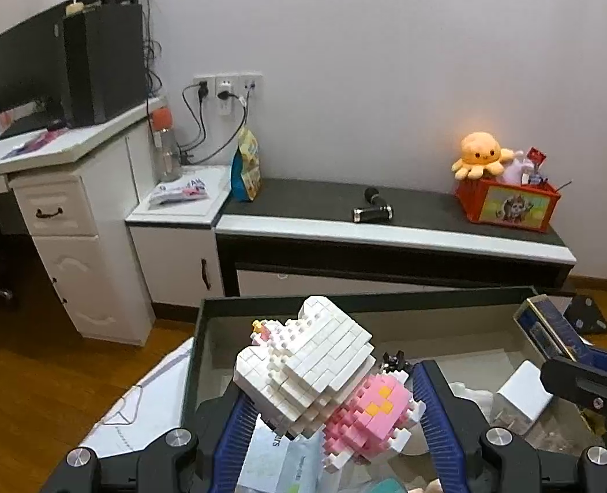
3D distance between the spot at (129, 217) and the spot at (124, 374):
521 mm
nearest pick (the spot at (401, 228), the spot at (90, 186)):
the spot at (90, 186)
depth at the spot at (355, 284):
1047 mm
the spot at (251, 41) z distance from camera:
1037 mm
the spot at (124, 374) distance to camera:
1044 mm
